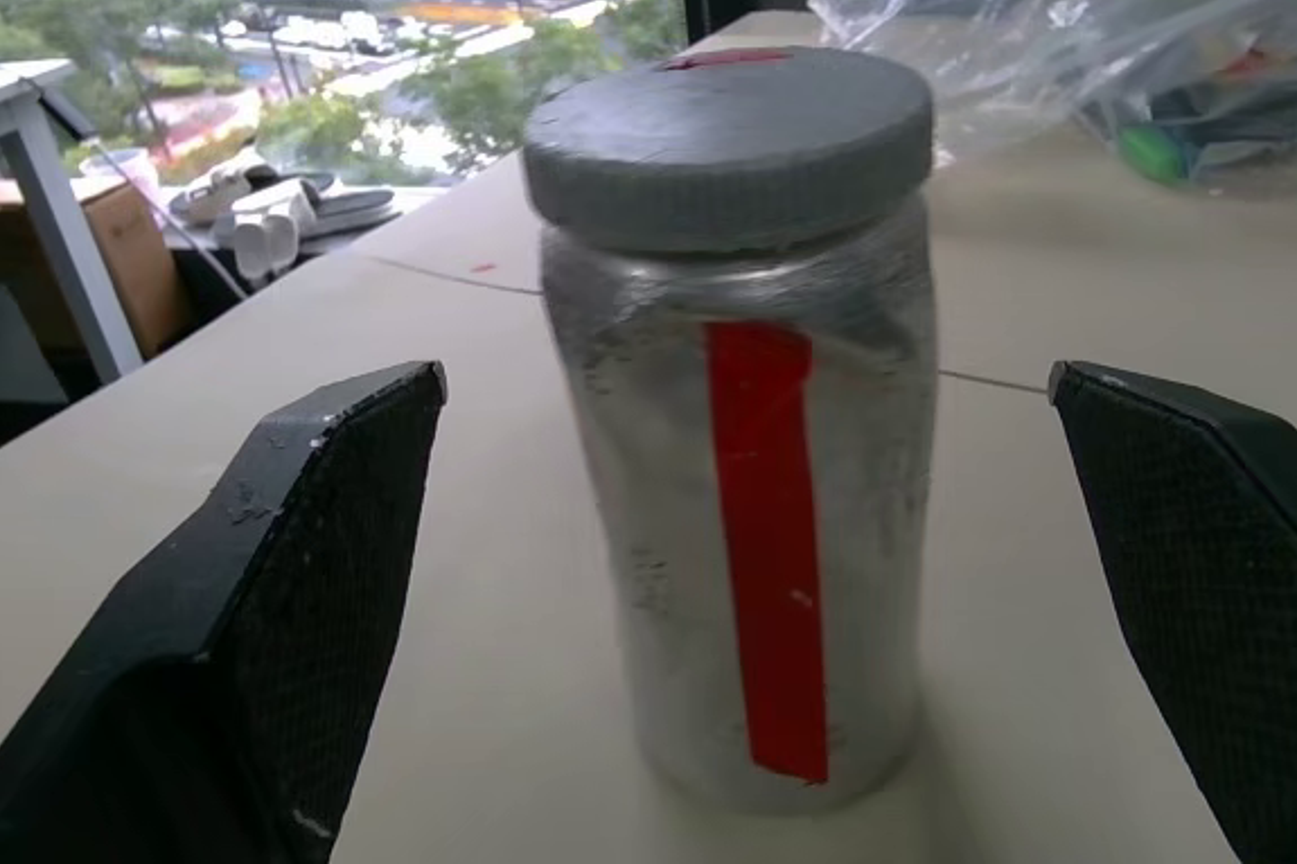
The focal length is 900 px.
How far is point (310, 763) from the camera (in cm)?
6.6
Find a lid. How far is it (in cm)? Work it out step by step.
Position in the image: (750, 147)
Opposite edges: (526, 171), (930, 132)
Size in the image = √((930 - 526)² + (171 - 132)²) = 406 px
True size ≈ 4.5 cm
Distance from the camera = focal length × true size / size in the image = 900 × 4.5 / 406 = 10.0 cm
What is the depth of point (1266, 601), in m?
0.064
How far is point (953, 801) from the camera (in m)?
0.138
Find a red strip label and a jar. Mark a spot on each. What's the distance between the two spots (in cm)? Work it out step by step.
Red strip label: pixel (761, 366), depth ≈ 9.8 cm
Jar: pixel (740, 283), depth ≈ 9.4 cm
Offset in the image plane ≈ 0.9 cm
Depth offset = 9.8 - 9.4 = 0.4 cm
Straight-line distance = √(offset in the image plane² + depth offset²) = √(0.9² + 0.4²) = 1.0 cm
